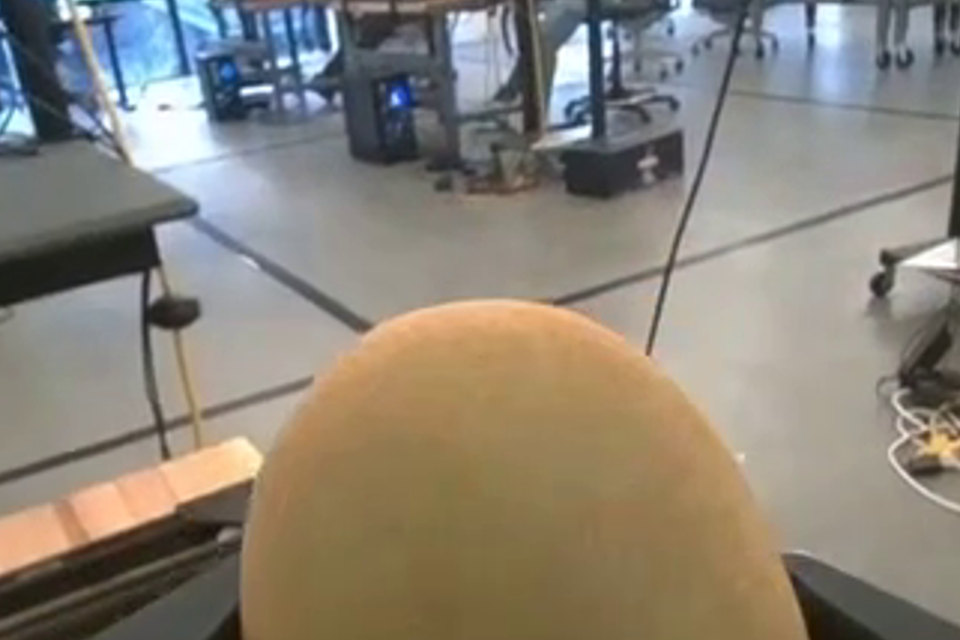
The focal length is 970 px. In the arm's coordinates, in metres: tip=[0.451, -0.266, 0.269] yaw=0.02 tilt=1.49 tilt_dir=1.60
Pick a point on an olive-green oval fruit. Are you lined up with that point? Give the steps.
Olive-green oval fruit: pixel (536, 626)
Spot straight below the gripper: (542, 586)
Offset right in the image ≈ -0.002 m
Offset up in the image ≈ -0.027 m
Image right, in the arm's axes = (cos(yaw), sin(yaw)) = (cos(0.02), sin(0.02)) = (1.000, 0.020)
Image up, in the arm's axes = (-sin(yaw), cos(yaw)) = (-0.020, 1.000)
Move = offset right * image right + offset up * image up = -0.002 * (1.000, 0.020) + (-0.027) * (-0.020, 1.000) = (-0.001, -0.027) m
Goal = tip + move = (0.451, -0.266) + (-0.001, -0.027) = (0.450, -0.293) m
Length of the move = sqrt((-0.001)^2 + (-0.027)^2) = 0.027 m
Lined up (within 0.02 m)? 0.027 >= 0.02, so no
